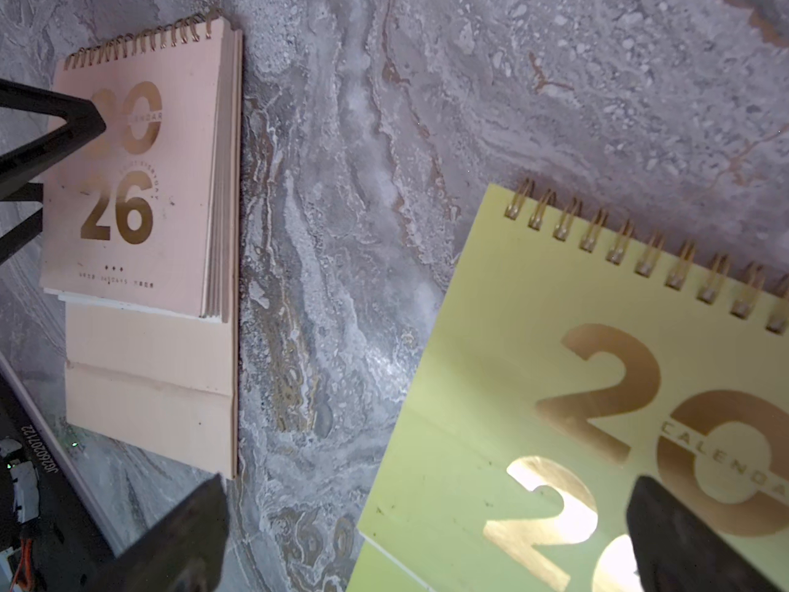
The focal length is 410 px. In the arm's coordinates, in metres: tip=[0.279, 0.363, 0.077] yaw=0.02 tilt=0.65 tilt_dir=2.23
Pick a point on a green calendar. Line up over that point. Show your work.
Green calendar: at (502, 364)
Going straight down, the gripper lands at: (484, 432)
Gap right in the picture ≈ 0.006 m
Gap up in the picture ≈ 0.022 m
Picture right, in the arm's axes = (cos(yaw), sin(yaw)) = (cos(0.02), sin(0.02)) = (1.000, 0.020)
Picture up, in the arm's axes = (-sin(yaw), cos(yaw)) = (-0.020, 1.000)
Move = gap right × picture right + gap up × picture up = 0.006 × (1.000, 0.020) + 0.022 × (-0.020, 1.000) = (0.006, 0.022) m
Goal = tip + move = (0.279, 0.363) + (0.006, 0.022) = (0.285, 0.385) m
Distance to move = √(0.006² + 0.022²) = 0.023 m
Lined up before the move (within 0.02 m)? 0.023 ≥ 0.02, so no
